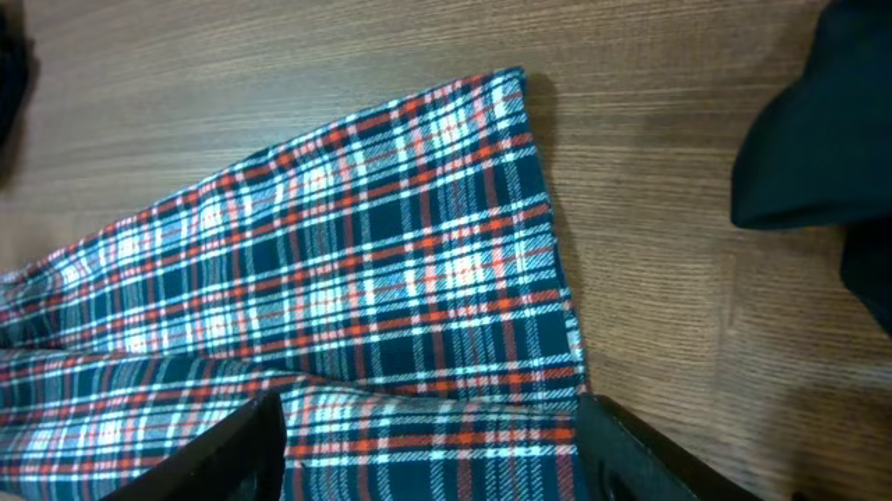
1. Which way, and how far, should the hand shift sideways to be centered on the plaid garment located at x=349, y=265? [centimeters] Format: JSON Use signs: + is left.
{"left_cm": 5.4}
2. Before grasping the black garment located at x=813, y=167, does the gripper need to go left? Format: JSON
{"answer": false}
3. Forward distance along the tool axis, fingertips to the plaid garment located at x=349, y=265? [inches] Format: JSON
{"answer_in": 6.2}
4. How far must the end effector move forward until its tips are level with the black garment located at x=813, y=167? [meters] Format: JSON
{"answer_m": 0.048}
